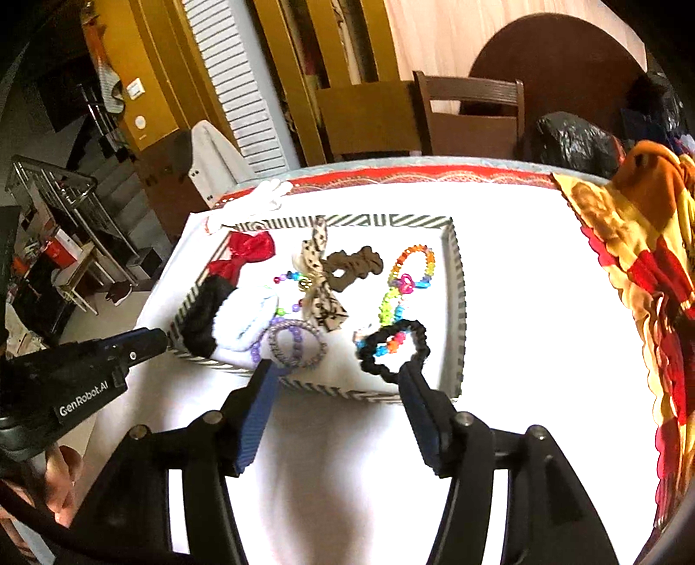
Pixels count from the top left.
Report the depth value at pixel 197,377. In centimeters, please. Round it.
28 cm
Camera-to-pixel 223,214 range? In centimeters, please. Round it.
49 cm
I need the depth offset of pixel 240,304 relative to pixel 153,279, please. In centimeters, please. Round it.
-156 cm
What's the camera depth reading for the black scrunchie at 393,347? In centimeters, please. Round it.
25 cm
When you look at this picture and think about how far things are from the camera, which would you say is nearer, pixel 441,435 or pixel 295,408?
pixel 441,435
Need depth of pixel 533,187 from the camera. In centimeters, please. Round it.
37 cm
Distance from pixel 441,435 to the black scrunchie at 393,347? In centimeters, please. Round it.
18 cm
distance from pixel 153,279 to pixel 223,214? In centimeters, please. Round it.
185 cm
